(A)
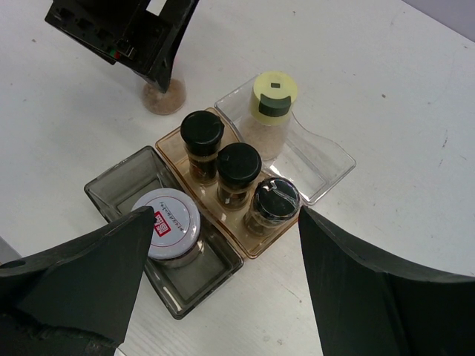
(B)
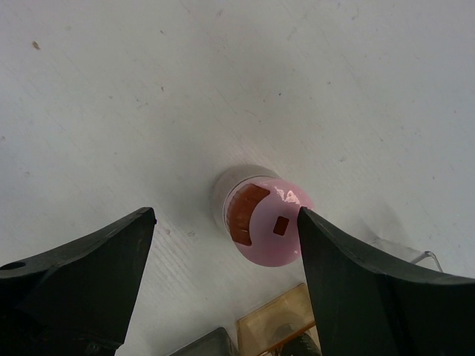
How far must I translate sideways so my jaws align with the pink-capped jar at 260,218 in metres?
right: 0.018 metres
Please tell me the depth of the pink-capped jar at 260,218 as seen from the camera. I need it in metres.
about 0.147 metres
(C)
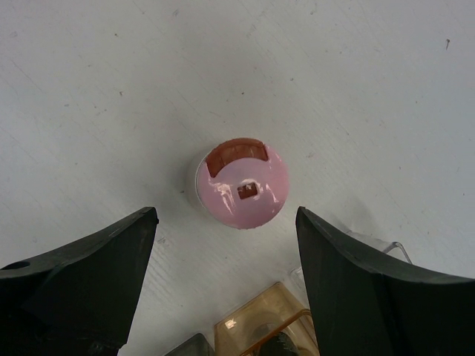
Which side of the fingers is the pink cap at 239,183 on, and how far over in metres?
right: 0.007 metres
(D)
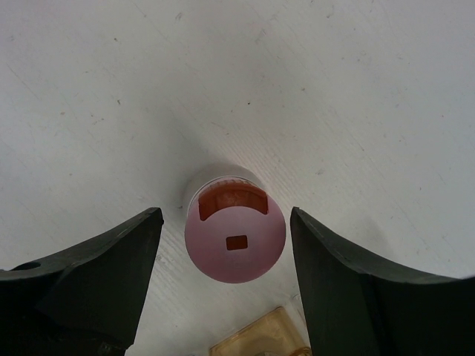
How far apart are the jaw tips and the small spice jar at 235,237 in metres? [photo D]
about 0.023 metres
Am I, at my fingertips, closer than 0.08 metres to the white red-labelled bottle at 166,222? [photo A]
nope
